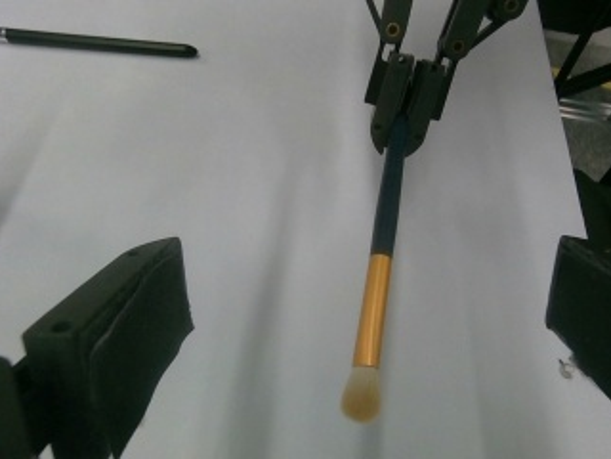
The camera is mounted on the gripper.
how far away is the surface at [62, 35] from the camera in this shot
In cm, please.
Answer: That's 24.4 centimetres.
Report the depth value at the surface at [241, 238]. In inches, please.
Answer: I'd say 7.9 inches.
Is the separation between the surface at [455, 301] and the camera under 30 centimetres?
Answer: Yep
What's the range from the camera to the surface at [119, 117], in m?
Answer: Somewhere near 0.226 metres.
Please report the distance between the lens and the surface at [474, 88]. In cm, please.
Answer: The camera is 26.9 centimetres from the surface at [474, 88].
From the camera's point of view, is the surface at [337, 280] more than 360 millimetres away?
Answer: Nope
